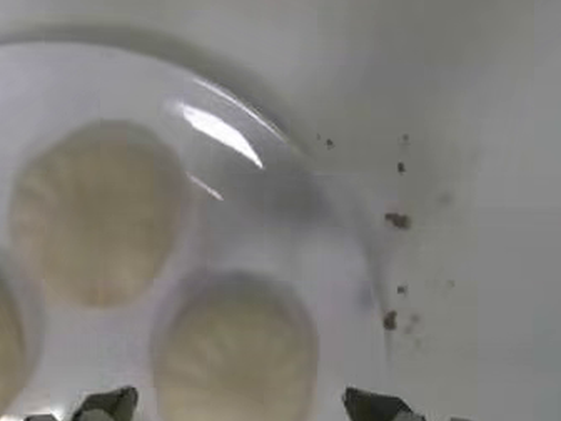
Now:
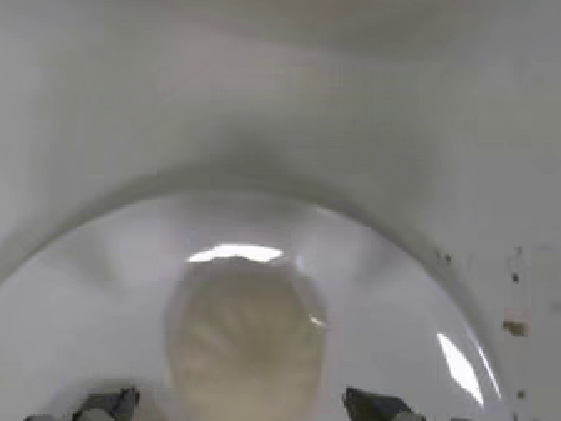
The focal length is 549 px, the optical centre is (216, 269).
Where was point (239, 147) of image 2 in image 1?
[103, 9]
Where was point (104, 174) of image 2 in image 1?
out of view
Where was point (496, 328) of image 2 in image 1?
[377, 220]
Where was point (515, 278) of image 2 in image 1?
[401, 167]
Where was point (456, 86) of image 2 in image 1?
out of view
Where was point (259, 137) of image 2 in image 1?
out of view
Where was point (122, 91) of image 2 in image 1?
out of view
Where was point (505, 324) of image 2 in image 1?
[387, 216]
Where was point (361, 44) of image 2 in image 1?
out of view
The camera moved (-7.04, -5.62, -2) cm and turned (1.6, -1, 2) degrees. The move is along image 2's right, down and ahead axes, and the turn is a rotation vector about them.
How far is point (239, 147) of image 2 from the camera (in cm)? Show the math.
In image 1: (103, 9)
Lens distortion: small
With the camera's turn undone = (103, 9) rotated by (-1.6, 1, -2) degrees = (106, 32)
Disparity in x = 106 − 239 = -133 px
Pixels from centre = 106 − 216 = -110 px
Depth = (focal length × move right − pixels from centre × move ahead) / disparity = (549 × (-7.04) − (-110) × (-2)) / (-133) = (-3864.96 − 220) / (-133) = -4084.96 / (-133) = 30.7 cm
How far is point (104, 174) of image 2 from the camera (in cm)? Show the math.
In image 1: out of view, so can't triangulate
Depth ≈ 29.8 cm
